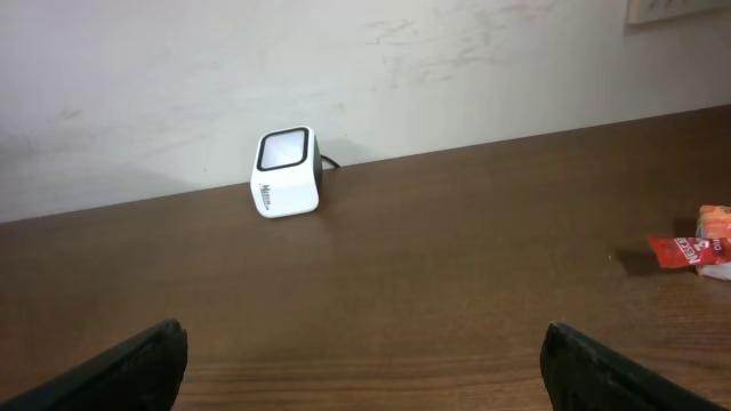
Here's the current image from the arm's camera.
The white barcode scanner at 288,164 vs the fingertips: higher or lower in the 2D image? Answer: higher
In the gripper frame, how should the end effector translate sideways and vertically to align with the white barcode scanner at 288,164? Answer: 104mm left, 90mm down
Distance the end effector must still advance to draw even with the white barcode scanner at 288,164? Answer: 410mm
